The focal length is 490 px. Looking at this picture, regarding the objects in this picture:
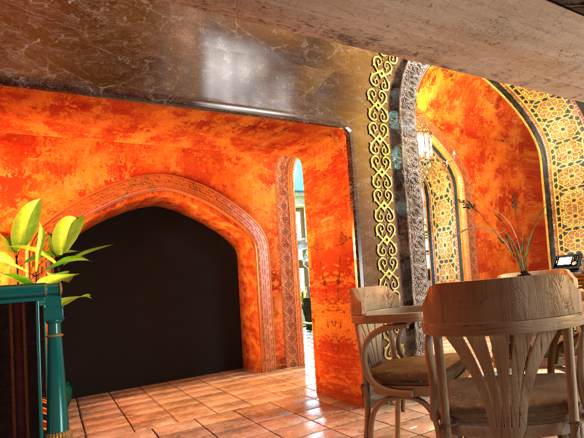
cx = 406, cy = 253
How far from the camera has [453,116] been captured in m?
9.94

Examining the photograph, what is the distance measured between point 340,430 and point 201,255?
476 cm

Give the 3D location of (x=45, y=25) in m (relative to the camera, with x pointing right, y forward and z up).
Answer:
(-2.55, 3.37, 1.58)

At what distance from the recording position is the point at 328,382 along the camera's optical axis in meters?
5.24

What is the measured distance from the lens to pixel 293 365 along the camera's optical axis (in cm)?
752

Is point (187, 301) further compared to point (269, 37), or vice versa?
point (187, 301)

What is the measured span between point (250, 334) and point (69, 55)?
16.1 feet

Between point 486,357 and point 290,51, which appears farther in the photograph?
point 290,51

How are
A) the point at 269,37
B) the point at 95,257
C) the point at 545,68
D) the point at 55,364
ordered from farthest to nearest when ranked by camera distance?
the point at 95,257, the point at 269,37, the point at 545,68, the point at 55,364

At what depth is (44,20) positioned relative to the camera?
11.1ft

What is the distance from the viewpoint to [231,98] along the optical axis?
410 cm

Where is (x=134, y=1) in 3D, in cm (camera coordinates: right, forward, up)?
(-213, 372, 193)

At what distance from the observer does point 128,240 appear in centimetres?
706

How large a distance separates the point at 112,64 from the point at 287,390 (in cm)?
382

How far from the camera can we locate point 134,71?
145 inches

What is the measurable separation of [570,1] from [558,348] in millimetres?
1900

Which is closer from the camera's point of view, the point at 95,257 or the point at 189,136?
the point at 189,136

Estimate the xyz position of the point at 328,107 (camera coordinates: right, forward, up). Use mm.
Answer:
(-796, 4635, 1396)

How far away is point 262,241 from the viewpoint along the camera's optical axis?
7.37 m

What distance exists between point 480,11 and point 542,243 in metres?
9.34

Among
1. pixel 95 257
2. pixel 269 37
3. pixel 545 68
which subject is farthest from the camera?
pixel 95 257

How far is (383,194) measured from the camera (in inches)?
194

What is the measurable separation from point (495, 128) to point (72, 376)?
8762mm
